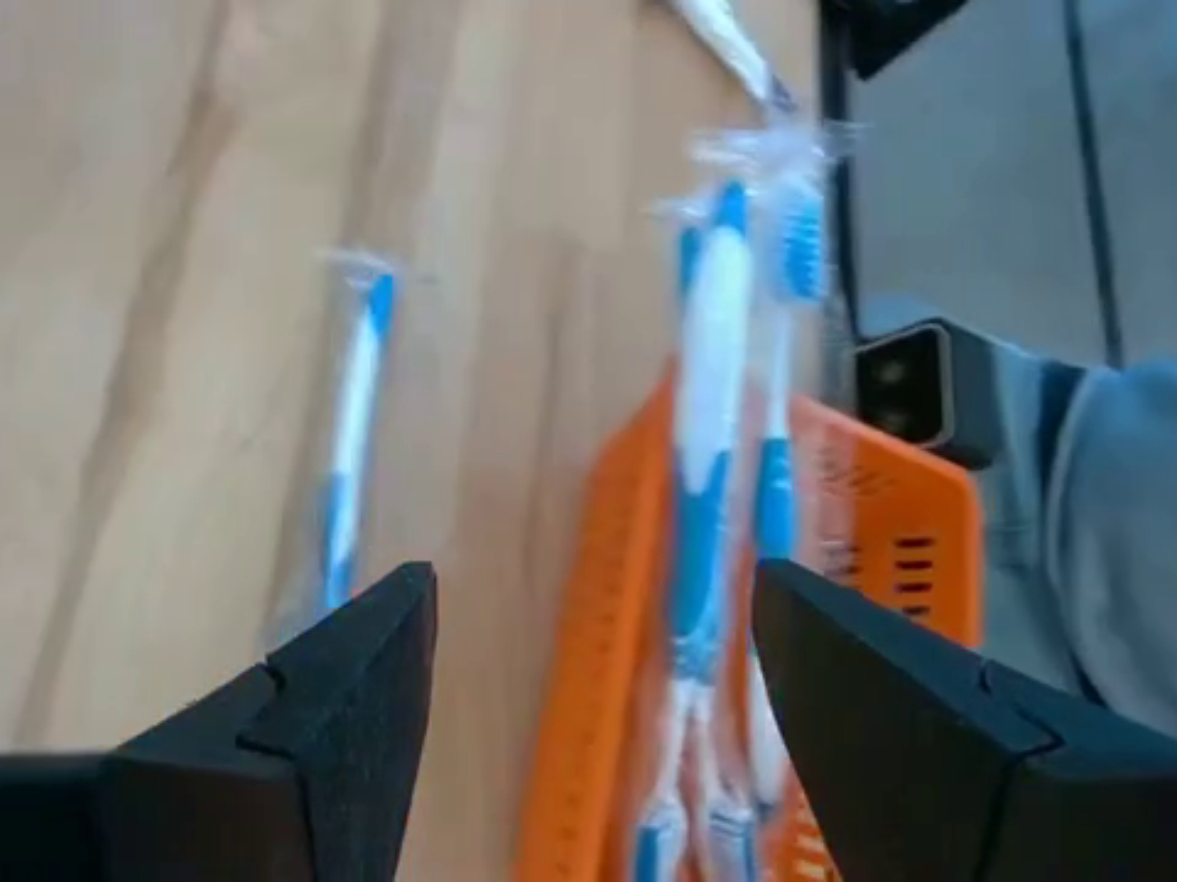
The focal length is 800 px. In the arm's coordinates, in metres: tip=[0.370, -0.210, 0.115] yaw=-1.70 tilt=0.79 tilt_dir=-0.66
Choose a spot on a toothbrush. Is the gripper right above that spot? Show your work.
Toothbrush: at (366, 346)
Spot straight below the gripper: (359, 640)
Error right in the image ~ -0.004 m
Error up in the image ~ 0.081 m
Image right, in the arm's axes = (cos(yaw), sin(yaw)) = (cos(-1.70), sin(-1.70)) = (-0.129, -0.992)
Image up, in the arm's axes = (-sin(yaw), cos(yaw)) = (0.992, -0.129)
Move = error right * image right + error up * image up = -0.004 * (-0.129, -0.992) + 0.081 * (0.992, -0.129) = (0.081, -0.006) m
Goal = tip + move = (0.370, -0.210) + (0.081, -0.006) = (0.451, -0.216) m
Distance to move = sqrt(0.081**2 + (-0.006)**2) = 0.081 m
Lined up (within 0.02 m)? 0.081 >= 0.02, so no
